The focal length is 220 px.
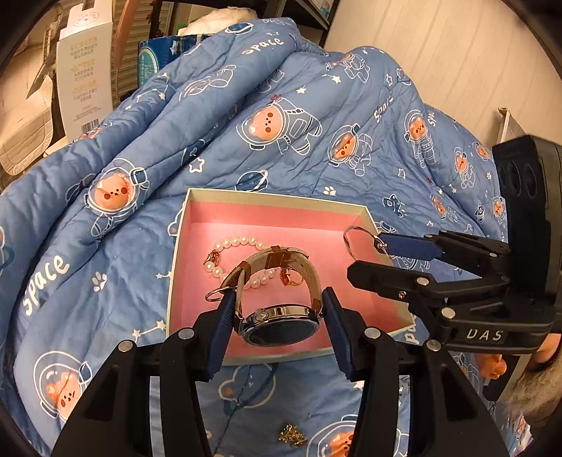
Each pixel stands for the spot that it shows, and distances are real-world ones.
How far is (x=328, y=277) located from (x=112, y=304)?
8.53 inches

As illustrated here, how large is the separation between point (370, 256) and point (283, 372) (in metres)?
0.152

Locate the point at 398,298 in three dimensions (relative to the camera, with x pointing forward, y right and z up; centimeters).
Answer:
(10.1, 6.4, -3.3)

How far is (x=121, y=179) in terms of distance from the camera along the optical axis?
16.8cm

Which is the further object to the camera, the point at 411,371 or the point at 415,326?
the point at 415,326

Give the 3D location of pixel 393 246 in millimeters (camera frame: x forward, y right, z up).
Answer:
(164, 95, -9)

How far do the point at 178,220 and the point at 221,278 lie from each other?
3.30 inches

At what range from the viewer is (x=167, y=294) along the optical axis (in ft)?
0.539

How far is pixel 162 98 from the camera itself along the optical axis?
0.741ft

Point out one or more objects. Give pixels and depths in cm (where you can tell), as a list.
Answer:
- open box [278,197]: 21.3 cm
- tall white carton [84,67]
- quilt [88,281]
- wristwatch [281,325]: 9.5 cm
- pearl bracelet [232,243]
- bangle [351,236]

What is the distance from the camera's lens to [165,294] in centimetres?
16.3

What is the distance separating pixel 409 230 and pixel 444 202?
239 millimetres

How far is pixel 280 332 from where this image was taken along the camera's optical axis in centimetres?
10.0

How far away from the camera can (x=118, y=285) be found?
0.149 meters

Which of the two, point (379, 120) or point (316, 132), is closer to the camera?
point (316, 132)

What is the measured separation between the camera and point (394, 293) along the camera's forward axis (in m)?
0.104

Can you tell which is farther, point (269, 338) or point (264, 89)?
point (264, 89)

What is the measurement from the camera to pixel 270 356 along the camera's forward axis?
11.8cm
